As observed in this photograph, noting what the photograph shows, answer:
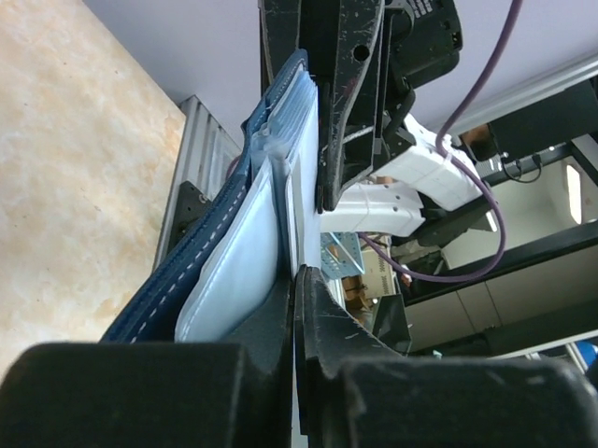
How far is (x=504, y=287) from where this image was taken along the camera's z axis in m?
4.181

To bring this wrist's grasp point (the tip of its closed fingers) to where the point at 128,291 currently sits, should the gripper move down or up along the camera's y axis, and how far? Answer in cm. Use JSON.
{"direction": "down", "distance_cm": 5.0}

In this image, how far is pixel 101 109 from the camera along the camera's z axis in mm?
482

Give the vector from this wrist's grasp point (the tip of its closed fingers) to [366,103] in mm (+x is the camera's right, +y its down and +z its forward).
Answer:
(36, -86, 73)

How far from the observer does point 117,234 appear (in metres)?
0.428

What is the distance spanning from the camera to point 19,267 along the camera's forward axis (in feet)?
1.047

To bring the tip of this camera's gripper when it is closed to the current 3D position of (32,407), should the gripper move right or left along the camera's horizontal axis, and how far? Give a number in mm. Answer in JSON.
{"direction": "left", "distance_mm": 21}

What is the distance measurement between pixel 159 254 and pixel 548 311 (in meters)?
4.688

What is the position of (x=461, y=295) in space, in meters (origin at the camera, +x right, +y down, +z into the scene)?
(1.731, 0.763, 4.291)

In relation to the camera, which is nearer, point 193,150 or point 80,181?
point 80,181

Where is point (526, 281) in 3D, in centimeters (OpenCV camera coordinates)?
(234.1, 59.1, 411.4)

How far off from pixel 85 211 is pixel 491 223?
0.481m

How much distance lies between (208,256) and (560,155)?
549.0 centimetres

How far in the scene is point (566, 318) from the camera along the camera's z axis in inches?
154.18

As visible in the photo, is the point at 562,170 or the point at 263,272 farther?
the point at 562,170

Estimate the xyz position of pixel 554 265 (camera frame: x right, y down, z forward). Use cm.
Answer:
(257.1, 41.8, 401.4)

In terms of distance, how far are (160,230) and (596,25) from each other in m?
0.761

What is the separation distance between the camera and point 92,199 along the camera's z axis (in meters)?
0.415

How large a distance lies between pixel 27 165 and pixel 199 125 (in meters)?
0.354

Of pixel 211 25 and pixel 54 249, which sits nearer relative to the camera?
pixel 54 249

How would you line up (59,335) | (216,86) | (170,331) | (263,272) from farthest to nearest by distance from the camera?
(216,86) > (59,335) > (263,272) > (170,331)

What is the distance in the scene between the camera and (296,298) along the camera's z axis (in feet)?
0.364

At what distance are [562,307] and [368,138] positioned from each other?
4.786 m

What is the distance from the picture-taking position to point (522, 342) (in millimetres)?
3919

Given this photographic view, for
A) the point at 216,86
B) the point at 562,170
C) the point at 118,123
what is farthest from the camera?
the point at 562,170

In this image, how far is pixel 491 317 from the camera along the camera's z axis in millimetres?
4295

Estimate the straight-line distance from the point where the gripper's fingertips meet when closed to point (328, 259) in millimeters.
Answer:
767
